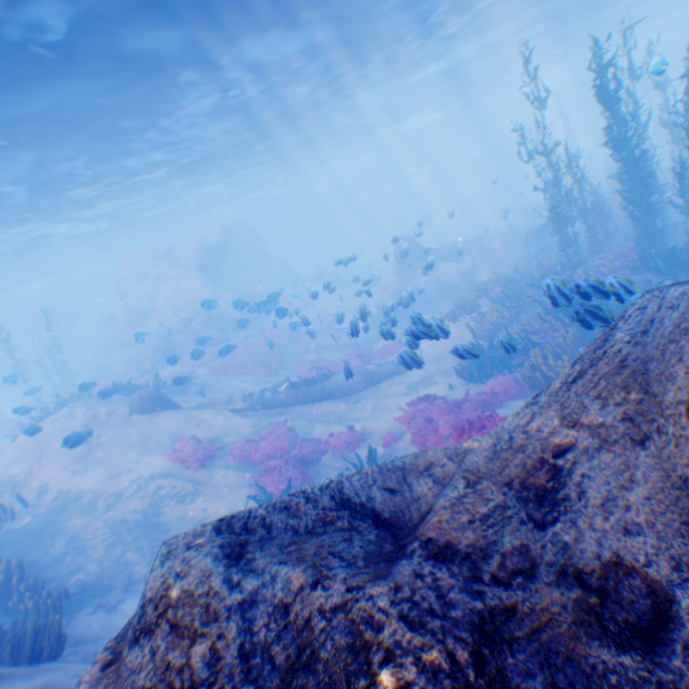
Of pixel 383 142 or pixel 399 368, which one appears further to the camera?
pixel 383 142

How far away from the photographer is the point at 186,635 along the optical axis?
2.91 metres

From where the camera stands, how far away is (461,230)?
142ft

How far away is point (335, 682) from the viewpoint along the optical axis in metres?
2.60

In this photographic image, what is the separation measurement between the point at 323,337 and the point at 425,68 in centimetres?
1871

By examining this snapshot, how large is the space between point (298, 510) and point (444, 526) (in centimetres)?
121

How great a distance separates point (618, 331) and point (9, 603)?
12912 mm

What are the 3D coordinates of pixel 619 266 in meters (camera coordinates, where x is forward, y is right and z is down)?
(14.65, 8.21, -2.39)

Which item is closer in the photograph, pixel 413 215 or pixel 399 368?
pixel 399 368

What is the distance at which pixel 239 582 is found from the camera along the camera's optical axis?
119 inches

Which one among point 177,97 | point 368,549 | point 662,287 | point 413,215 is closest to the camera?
point 368,549

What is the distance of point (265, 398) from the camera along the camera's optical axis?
685 inches

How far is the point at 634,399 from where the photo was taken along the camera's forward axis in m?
3.33

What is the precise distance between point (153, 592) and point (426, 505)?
1.98 meters

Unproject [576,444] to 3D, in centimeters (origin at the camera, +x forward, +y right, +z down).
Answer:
(339, 157, 67)

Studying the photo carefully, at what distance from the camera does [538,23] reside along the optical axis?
2938cm

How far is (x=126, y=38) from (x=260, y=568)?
49.6 feet

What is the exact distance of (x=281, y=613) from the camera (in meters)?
2.84

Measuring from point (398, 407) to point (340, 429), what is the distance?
2229 millimetres

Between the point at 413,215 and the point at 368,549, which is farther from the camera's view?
the point at 413,215

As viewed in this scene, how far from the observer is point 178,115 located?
20265 millimetres

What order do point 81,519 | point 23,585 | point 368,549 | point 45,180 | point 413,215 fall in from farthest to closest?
point 413,215 > point 45,180 > point 81,519 > point 23,585 > point 368,549

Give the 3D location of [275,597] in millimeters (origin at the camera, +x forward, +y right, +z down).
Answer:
(2920, -417, 1486)
